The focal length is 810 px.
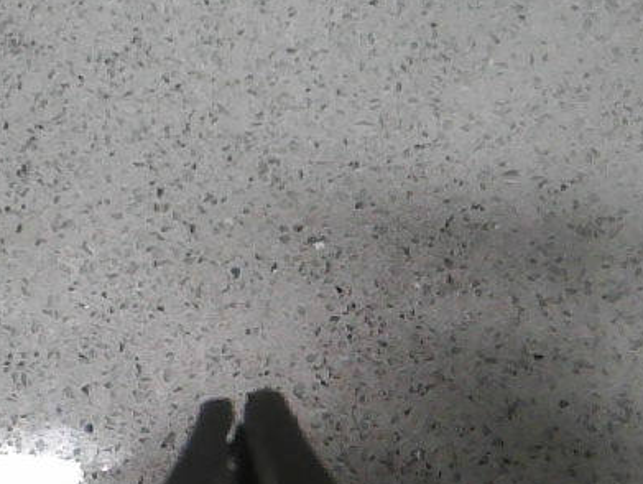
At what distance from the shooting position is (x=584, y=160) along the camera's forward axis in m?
0.26

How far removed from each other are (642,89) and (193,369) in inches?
6.36

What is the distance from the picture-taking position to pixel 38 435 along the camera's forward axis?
0.23 m

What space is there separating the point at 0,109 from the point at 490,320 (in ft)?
0.53

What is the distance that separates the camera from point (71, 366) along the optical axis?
229 millimetres

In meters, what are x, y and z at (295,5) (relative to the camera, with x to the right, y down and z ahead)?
(-0.008, -0.074, 0.255)

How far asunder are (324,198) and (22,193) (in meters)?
0.09

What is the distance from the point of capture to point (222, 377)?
233 millimetres

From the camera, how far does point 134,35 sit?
9.76 inches

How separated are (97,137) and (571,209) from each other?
0.474 feet

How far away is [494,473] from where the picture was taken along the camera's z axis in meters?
0.24

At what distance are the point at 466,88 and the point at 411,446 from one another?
0.359ft

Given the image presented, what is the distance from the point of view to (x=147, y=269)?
23.6cm

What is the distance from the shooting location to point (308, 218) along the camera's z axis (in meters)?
0.24

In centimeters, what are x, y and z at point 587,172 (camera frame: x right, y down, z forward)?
(8.0, -2.1, 25.6)

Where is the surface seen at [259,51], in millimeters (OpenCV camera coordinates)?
(-19, -59, 251)

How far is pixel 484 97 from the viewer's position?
256 mm

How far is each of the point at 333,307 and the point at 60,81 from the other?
0.11 metres
